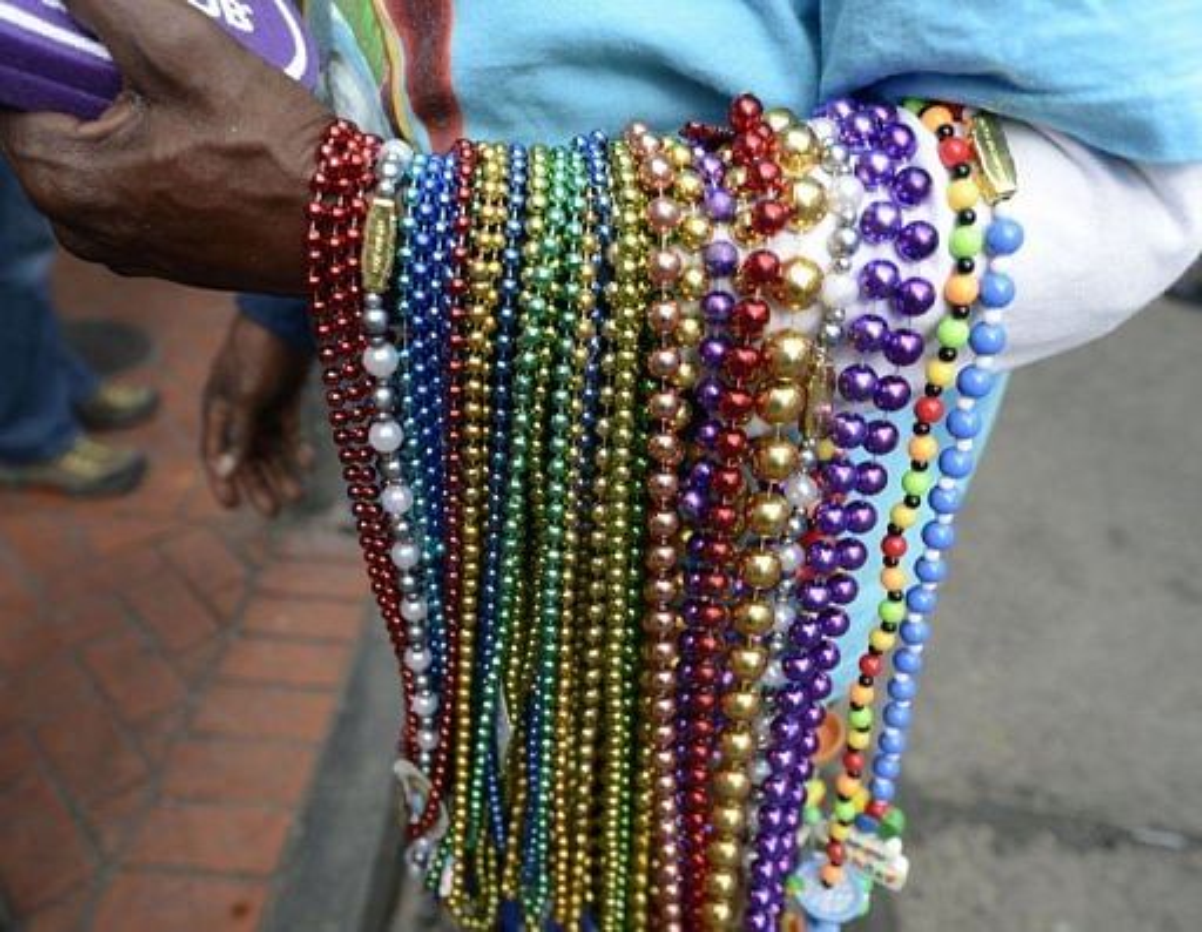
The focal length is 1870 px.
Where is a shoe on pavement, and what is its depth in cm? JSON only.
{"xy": [118, 407], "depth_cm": 367.9}
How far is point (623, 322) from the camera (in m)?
1.420
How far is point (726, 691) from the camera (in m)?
1.556
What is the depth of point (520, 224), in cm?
141.1
